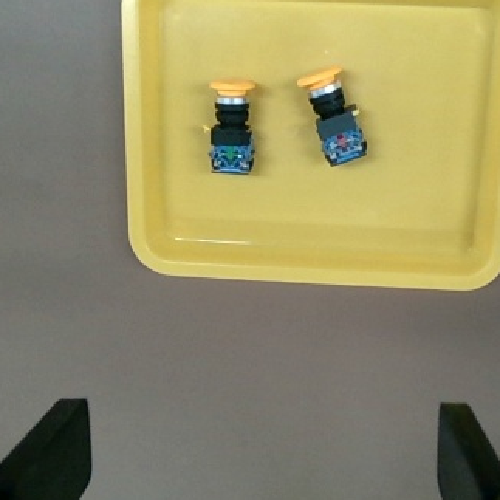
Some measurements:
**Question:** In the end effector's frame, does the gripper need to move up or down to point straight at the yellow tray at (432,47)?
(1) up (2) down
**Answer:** 1

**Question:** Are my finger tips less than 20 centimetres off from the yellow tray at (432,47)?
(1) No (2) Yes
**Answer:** 1

